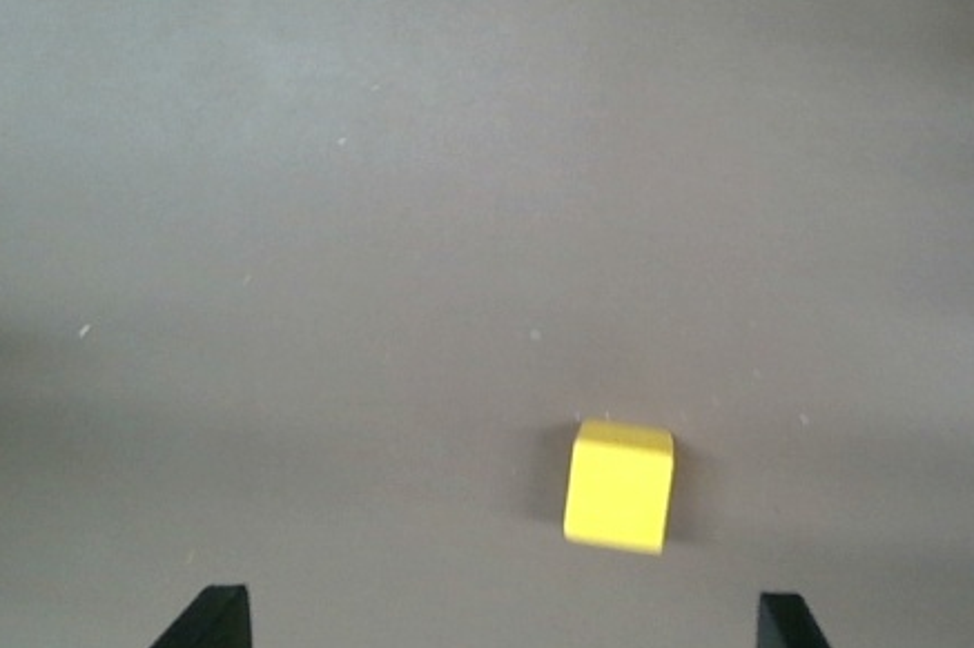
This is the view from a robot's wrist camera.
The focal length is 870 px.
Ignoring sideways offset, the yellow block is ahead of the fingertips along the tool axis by 10 inches.
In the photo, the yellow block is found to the right of the gripper.
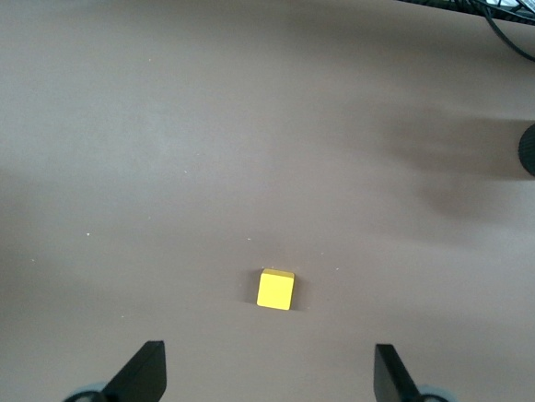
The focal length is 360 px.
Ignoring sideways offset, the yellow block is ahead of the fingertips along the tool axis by 14 inches.
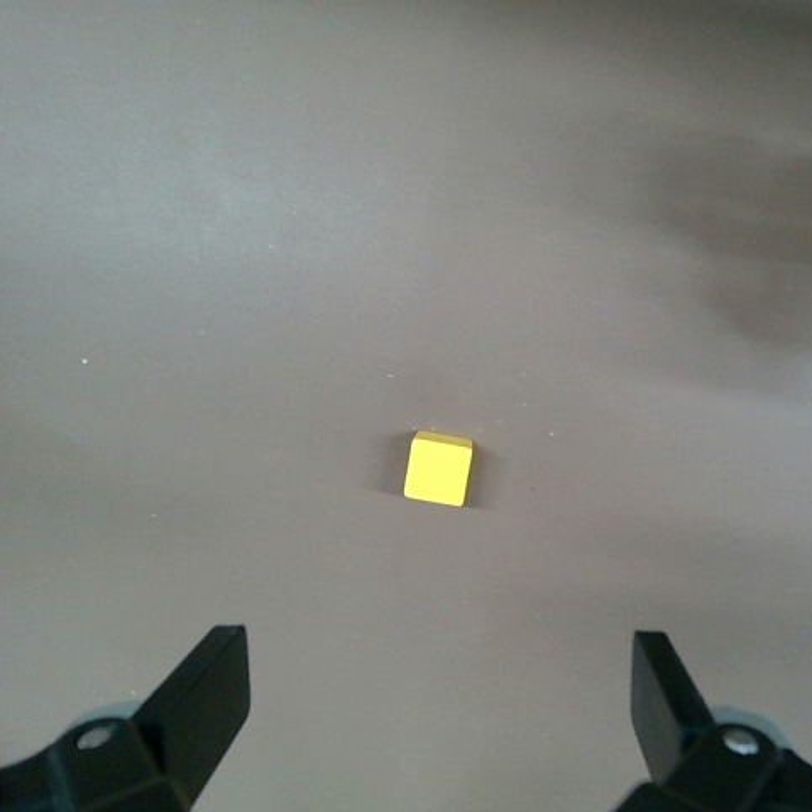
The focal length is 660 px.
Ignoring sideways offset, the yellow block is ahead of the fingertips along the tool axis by 15 inches.
